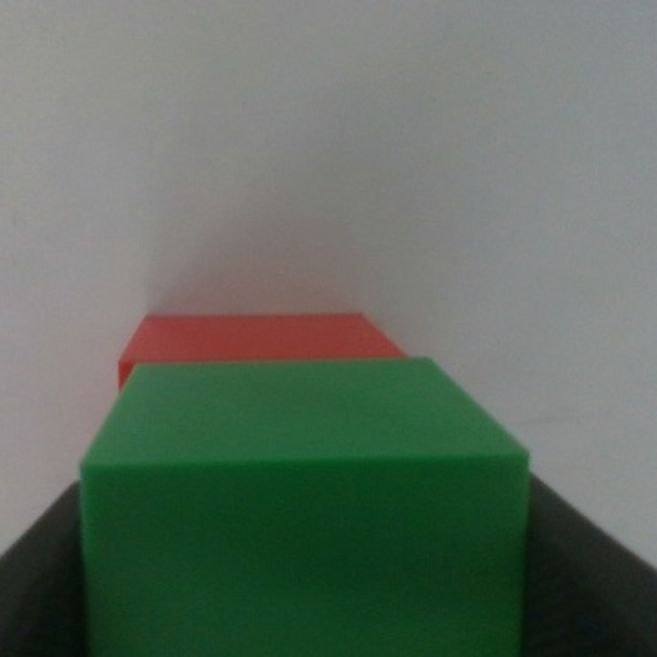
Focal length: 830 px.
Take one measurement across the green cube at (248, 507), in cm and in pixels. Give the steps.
Real size ≈ 5.3 cm
Edges: (83, 507), (526, 507)
Apparent size = 526 − 83 = 443 px
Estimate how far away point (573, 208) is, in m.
0.19
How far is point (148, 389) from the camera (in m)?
0.12
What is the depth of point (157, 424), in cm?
10.3
